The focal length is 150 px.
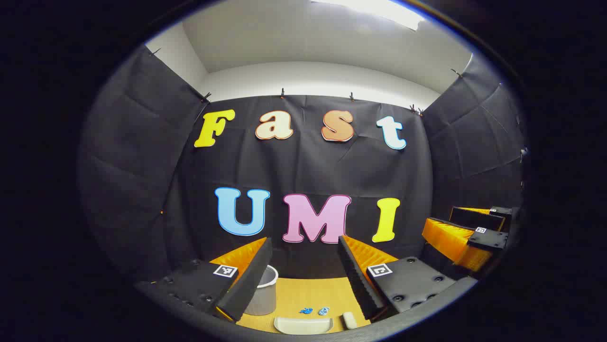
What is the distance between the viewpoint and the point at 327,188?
83.1cm

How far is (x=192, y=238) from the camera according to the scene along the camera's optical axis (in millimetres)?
771

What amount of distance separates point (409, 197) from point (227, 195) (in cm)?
116.8

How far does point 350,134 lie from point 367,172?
0.296 meters

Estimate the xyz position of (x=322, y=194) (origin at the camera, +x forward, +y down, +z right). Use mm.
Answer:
(823, 142, 105)

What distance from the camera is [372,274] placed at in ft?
0.223

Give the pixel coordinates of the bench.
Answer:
(303,295)

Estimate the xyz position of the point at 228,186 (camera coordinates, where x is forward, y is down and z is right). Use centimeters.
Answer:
(87.1, 10.1, -47.9)

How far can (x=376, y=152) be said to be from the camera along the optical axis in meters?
0.878

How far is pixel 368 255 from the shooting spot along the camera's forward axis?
0.104 meters

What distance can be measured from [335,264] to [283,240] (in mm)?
354

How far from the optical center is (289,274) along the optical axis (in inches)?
27.55

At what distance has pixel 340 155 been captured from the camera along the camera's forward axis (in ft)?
2.885

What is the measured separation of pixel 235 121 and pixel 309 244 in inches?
42.72

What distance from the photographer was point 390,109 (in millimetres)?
986
